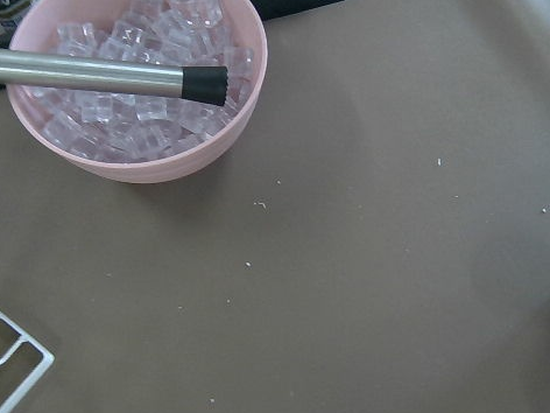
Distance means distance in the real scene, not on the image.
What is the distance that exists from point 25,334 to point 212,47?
0.28m

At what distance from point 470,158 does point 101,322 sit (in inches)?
13.76

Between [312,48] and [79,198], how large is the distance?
26.4 centimetres

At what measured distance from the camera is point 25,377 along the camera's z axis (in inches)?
16.51

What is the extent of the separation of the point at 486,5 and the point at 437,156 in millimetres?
190

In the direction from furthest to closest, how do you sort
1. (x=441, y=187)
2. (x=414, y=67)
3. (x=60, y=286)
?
(x=414, y=67)
(x=441, y=187)
(x=60, y=286)

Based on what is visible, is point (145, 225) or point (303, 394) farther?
point (145, 225)

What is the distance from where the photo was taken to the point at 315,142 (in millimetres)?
500

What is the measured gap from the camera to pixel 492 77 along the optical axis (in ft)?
1.72

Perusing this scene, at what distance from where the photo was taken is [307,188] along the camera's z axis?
1.580ft

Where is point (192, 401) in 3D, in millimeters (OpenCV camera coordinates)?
(-63, 149, 411)

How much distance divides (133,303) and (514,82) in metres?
0.41

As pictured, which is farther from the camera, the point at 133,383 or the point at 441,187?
the point at 441,187

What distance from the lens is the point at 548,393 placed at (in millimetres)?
410

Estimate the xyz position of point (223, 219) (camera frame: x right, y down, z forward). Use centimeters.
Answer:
(-4.5, 1.2, 47.0)

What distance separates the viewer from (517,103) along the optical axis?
514 mm

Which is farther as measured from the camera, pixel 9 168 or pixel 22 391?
pixel 9 168

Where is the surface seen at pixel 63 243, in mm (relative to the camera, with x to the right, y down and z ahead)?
(-179, 31, 464)

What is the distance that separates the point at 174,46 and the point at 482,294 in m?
0.33

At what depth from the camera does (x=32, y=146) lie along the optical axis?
0.50 metres

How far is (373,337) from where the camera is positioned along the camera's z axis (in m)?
0.43

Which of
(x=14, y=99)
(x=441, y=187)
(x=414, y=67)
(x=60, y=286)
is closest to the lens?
(x=14, y=99)

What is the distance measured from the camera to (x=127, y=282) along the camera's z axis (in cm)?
44.9
